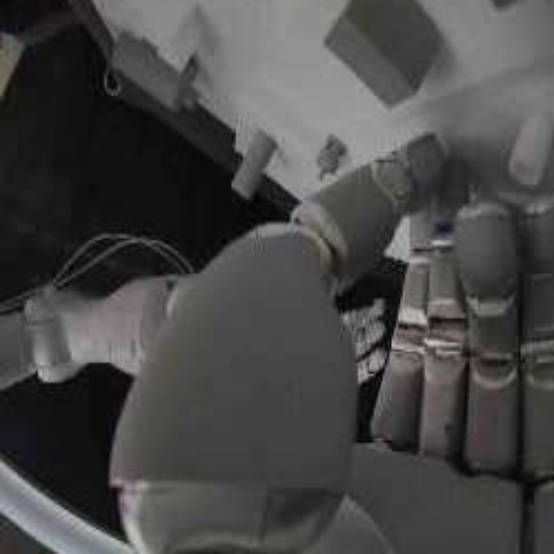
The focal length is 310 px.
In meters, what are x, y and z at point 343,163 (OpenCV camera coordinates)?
(0.041, -0.058, 0.183)

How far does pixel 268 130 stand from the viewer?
0.621ft

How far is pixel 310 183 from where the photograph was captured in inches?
9.65

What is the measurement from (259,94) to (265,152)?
0.033 metres

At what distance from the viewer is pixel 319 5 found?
0.079m

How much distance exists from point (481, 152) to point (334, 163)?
0.310 ft

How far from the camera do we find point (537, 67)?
4.5 centimetres

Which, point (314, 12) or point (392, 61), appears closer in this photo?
point (392, 61)

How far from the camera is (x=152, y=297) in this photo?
390 millimetres

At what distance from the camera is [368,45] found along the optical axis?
0.052 metres

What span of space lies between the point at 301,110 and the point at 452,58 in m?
0.110

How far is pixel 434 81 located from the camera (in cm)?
6.8

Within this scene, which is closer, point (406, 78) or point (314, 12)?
point (406, 78)

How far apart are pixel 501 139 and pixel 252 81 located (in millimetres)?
140

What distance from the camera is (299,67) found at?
0.122 m

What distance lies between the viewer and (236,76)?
176mm

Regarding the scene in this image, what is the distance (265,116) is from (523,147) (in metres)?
0.150

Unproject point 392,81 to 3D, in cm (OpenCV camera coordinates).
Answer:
(2.3, -3.4, 5.6)

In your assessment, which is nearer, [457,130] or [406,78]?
[406,78]

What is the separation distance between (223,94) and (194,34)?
78 mm

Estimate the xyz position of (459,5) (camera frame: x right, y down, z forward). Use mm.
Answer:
(34, -46, 44)
